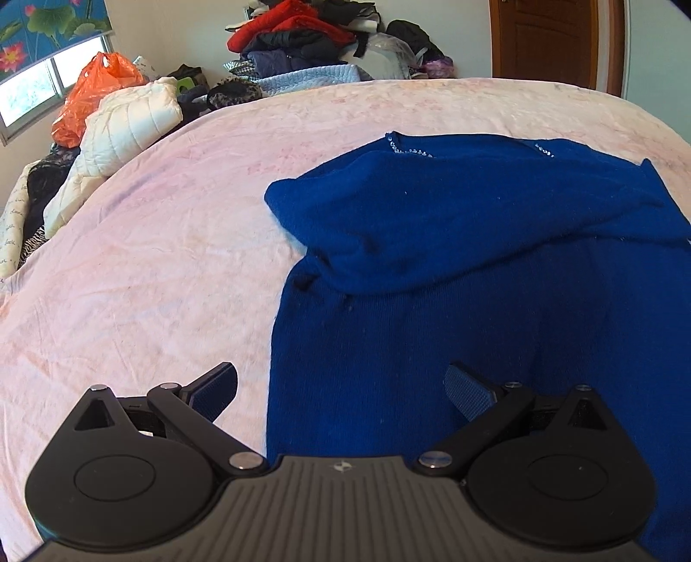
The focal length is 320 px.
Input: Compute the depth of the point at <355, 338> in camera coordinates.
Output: 19.4 cm
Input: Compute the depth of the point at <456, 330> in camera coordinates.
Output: 18.5 cm
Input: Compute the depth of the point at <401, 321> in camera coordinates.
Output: 19.6 cm
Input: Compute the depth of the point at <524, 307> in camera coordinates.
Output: 18.4 cm
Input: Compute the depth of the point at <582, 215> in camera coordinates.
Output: 22.3 cm
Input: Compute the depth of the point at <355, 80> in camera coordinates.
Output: 80.9 cm
